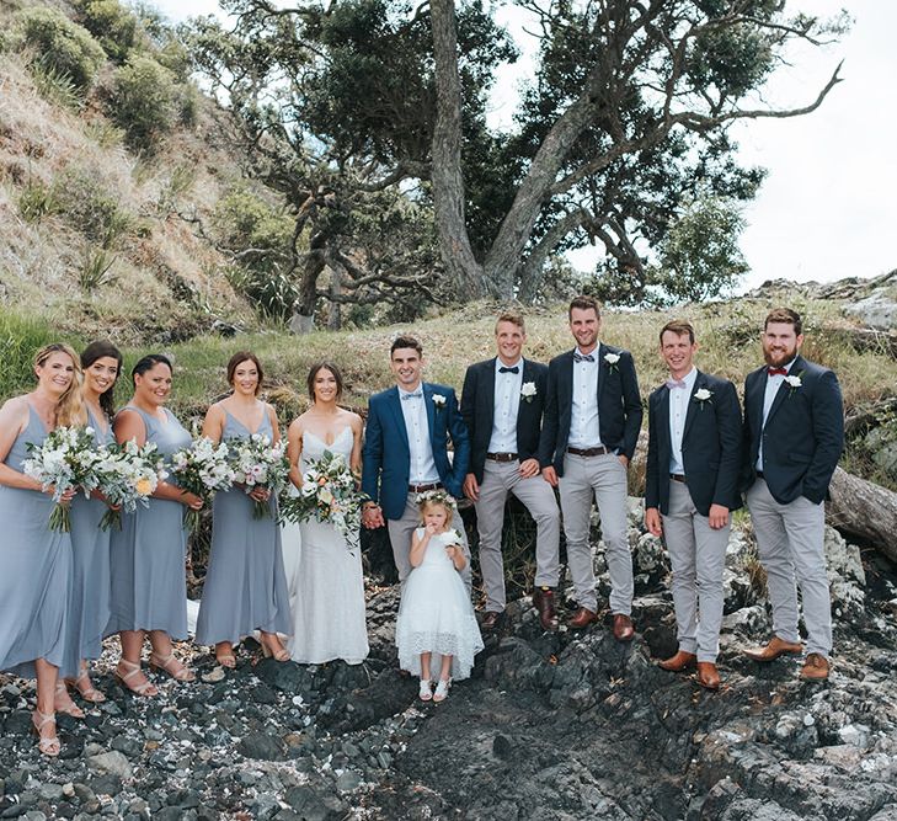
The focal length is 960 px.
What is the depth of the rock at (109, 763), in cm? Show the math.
Edges: (87, 758), (131, 771)
Actual span: about 26.2 cm
Apparent span = sqrt((131 - 87)^2 + (771 - 758)^2) = 46 px
Depth = focal length * actual span / apparent span = 960 * 26.2 / 46 = 546.8 cm
